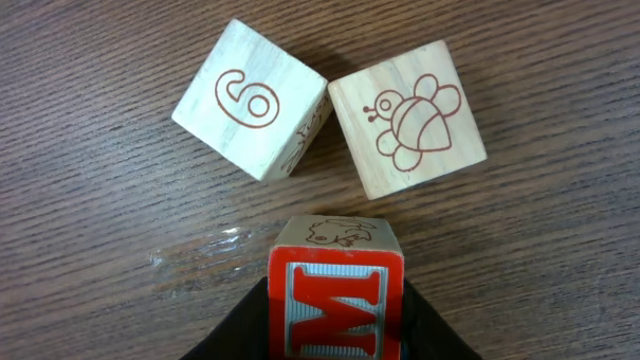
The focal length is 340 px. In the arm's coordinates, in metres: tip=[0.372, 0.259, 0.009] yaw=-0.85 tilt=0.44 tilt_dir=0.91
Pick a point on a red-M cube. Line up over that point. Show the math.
Red-M cube: at (337, 281)
Going straight down, the gripper lands at: (334, 294)
Offset right in the picture ≈ 0.002 m
Offset up in the picture ≈ 0.009 m
Picture right, in the arm's axes = (cos(yaw), sin(yaw)) = (cos(-0.85), sin(-0.85)) = (0.660, -0.751)
Picture up, in the arm's axes = (-sin(yaw), cos(yaw)) = (0.751, 0.660)
Move = offset right · picture right + offset up · picture up = 0.002 · (0.660, -0.751) + 0.009 · (0.751, 0.660) = (0.008, 0.004) m
New position = tip + move = (0.372, 0.259) + (0.008, 0.004) = (0.380, 0.263) m
Distance to move = √(0.008² + 0.004²) = 0.009 m
Already lined up (within 0.02 m)? 0.009 < 0.02, so yes
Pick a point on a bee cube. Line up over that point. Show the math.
Bee cube: at (407, 119)
Going straight down, the gripper lands at: (334, 294)
Offset right in the picture ≈ 0.018 m
Offset up in the picture ≈ 0.047 m
Picture right, in the arm's axes = (cos(yaw), sin(yaw)) = (cos(-0.85), sin(-0.85)) = (0.660, -0.751)
Picture up, in the arm's axes = (-sin(yaw), cos(yaw)) = (0.751, 0.660)
Move = offset right · picture right + offset up · picture up = 0.018 · (0.660, -0.751) + 0.047 · (0.751, 0.660) = (0.047, 0.018) m
New position = tip + move = (0.372, 0.259) + (0.047, 0.018) = (0.419, 0.277) m
Distance to move = √(0.047² + 0.018²) = 0.050 m
Already lined up (within 0.02 m)? 0.050 ≥ 0.02, so no
